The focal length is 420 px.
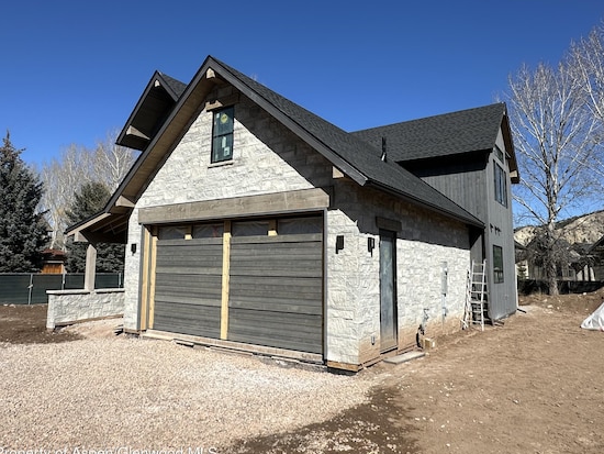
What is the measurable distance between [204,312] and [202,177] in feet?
10.5

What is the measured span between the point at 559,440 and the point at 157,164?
32.7 feet

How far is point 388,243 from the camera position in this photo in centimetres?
898

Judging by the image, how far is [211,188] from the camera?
32.4ft

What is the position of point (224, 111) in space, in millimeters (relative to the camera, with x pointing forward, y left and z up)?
(9900, 1832, 2729)

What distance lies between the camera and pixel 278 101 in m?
9.16

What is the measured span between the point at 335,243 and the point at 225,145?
3757mm

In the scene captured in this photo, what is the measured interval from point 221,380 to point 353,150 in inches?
217

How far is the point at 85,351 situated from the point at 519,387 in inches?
345

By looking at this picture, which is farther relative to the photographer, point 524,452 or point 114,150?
point 114,150

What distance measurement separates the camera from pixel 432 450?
458cm

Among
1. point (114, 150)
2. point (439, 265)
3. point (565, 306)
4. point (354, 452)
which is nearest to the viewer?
point (354, 452)

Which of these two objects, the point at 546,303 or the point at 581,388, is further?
the point at 546,303

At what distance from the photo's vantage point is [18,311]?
17.4 m

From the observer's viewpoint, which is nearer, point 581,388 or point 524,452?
point 524,452

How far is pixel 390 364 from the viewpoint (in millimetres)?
8311

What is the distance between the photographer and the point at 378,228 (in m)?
8.39

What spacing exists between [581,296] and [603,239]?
35.9 ft

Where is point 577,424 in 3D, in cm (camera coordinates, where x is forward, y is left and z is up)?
(538, -340, -244)

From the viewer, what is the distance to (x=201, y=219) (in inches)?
392

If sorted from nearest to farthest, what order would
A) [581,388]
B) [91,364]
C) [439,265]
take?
[581,388] < [91,364] < [439,265]

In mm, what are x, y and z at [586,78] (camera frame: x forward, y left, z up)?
(21893, -14754, 7693)

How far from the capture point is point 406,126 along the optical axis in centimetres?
1784
